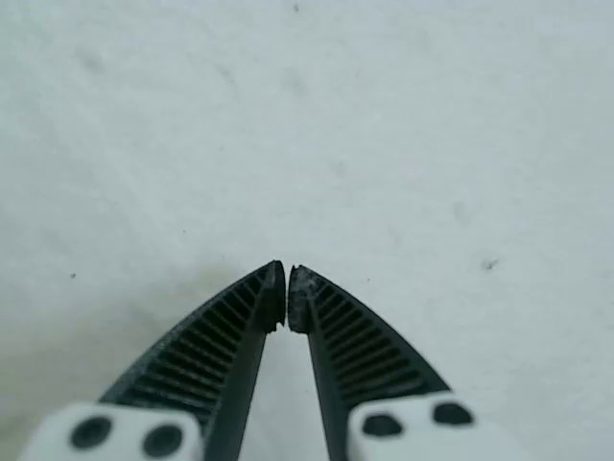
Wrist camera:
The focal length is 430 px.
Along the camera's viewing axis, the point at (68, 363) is 13.9 centimetres out.
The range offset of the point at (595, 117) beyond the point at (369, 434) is 11.5 centimetres.
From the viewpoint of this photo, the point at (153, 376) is 9.0 centimetres away.
